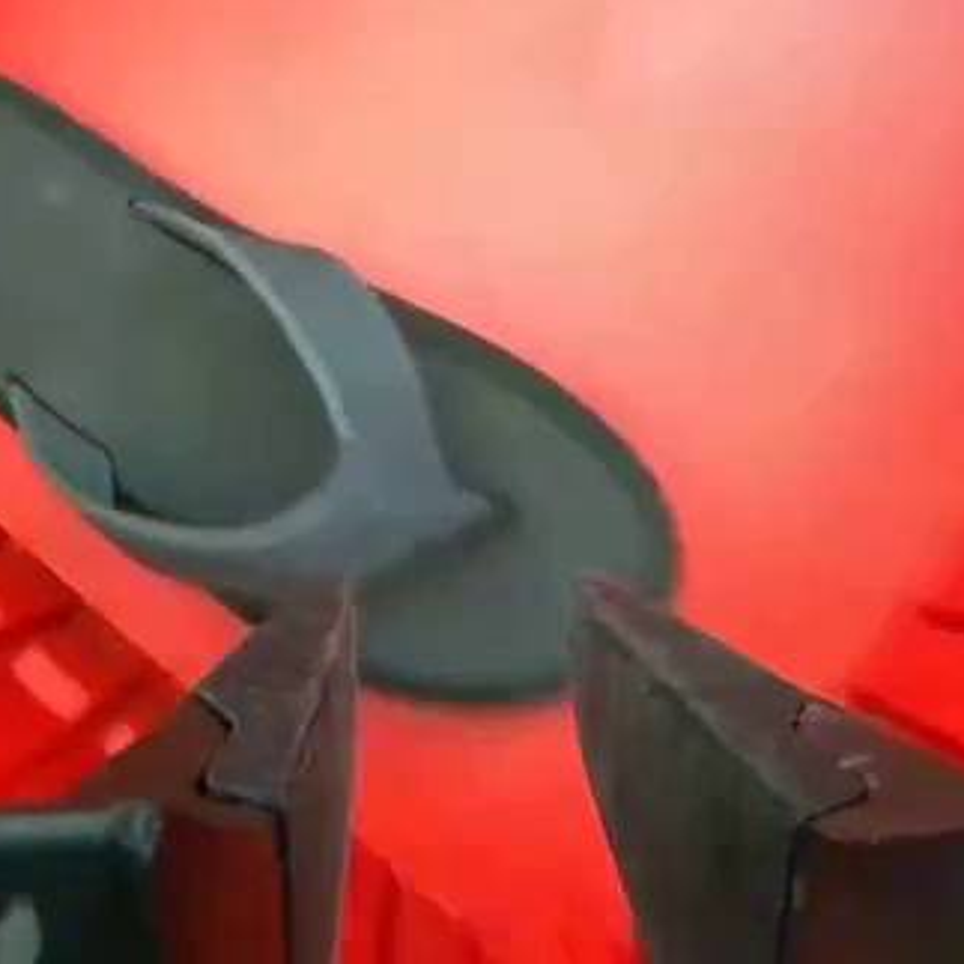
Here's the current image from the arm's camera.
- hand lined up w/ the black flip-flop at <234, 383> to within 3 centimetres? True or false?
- false
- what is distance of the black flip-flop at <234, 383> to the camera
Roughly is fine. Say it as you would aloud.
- twenty-eight centimetres
